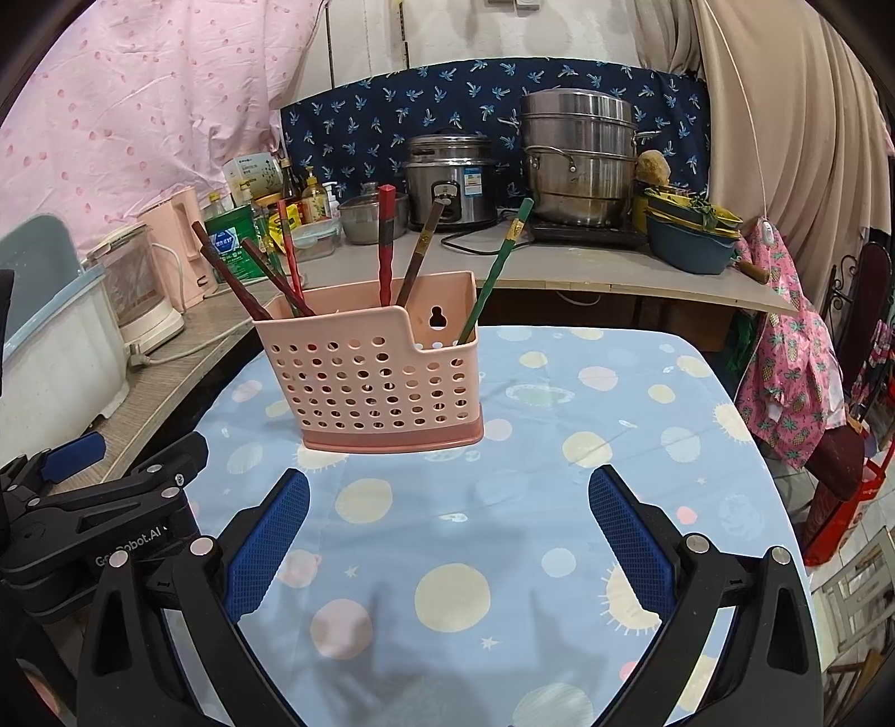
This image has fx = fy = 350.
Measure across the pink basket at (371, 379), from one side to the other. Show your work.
Real size ≈ 15.9 cm
Opposite edges: (362, 282), (382, 453)
Apparent size = √((382 - 362)² + (453 - 282)²) = 172 px
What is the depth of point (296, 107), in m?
0.848
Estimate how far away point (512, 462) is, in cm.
29.7
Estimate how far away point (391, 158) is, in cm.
97.5
